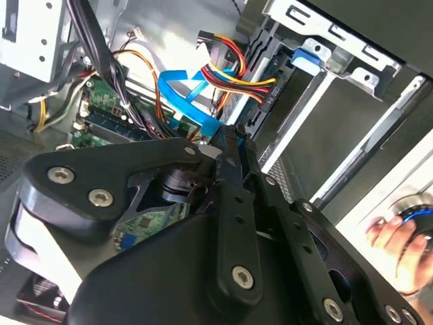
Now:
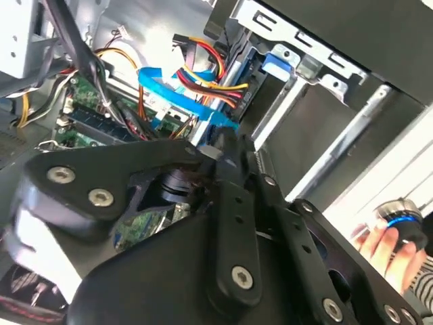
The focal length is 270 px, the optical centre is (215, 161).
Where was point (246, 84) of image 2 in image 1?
[274, 79]
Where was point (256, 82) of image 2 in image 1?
[284, 77]
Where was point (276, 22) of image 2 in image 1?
[309, 16]
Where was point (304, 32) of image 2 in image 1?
[337, 26]
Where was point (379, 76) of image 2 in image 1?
[414, 68]
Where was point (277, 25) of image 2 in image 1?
[310, 19]
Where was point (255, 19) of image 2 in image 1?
[288, 13]
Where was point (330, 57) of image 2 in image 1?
[364, 50]
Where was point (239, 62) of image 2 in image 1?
[267, 58]
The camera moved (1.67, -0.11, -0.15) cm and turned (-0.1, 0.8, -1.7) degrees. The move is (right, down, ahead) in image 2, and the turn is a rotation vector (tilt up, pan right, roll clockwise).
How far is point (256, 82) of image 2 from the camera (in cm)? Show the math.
Same point in image 1: (284, 77)
Lens distortion: small
With the camera's turn undone = (284, 77) rotated by (0.1, -0.8, 1.7) degrees = (282, 79)
Parallax in x = 282 − 256 = 26 px
Pixels from centre = 282 − 215 = 67 px
Depth = (focal length × move right − pixels from centre × move ahead) ÷ parallax = (270 × 1.67 − 67 × (-0.15)) ÷ 26 = (450.9 − (-10.05)) ÷ 26 = 460.95 ÷ 26 = 17.7 cm
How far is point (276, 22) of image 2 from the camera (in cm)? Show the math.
Same point in image 1: (309, 16)
Lens distortion: small
With the camera's turn undone = (309, 16) rotated by (0.1, -0.8, 1.7) degrees = (309, 19)
Parallax in x = 309 − 276 = 33 px
Pixels from centre = 309 − 215 = 94 px
Depth = (focal length × move right − pixels from centre × move ahead) ÷ parallax = (270 × 1.67 − 94 × (-0.15)) ÷ 33 = (450.9 − (-14.1)) ÷ 33 = 465 ÷ 33 = 14.1 cm
